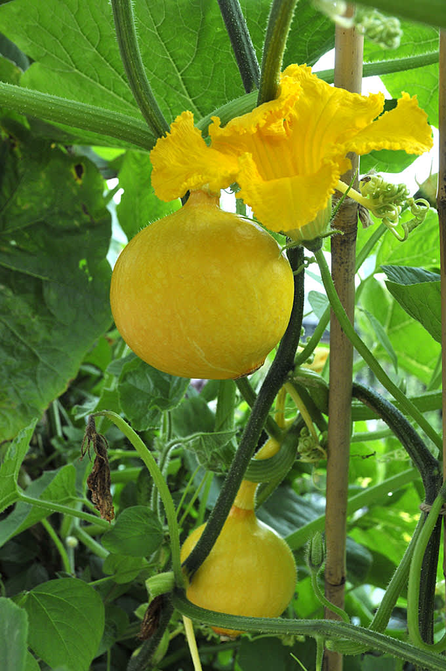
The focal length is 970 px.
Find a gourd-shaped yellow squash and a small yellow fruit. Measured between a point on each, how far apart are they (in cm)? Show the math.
Gourd-shaped yellow squash: pixel (243, 564), depth ≈ 65.4 cm
Small yellow fruit: pixel (201, 293), depth ≈ 49.7 cm
Difference in the image plane ≈ 17.8 cm
Depth difference = 65.4 - 49.7 = 15.7 cm
Straight-line distance = √(difference in the image plane² + depth difference²) = √(17.8² + 15.7²) = 23.7 cm
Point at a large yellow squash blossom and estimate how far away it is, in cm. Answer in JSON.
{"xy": [287, 149], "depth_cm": 53.2}
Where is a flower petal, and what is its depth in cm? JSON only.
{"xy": [287, 194], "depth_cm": 48.2}
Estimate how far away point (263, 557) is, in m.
0.66
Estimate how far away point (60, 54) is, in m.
0.79
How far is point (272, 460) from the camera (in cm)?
67.1
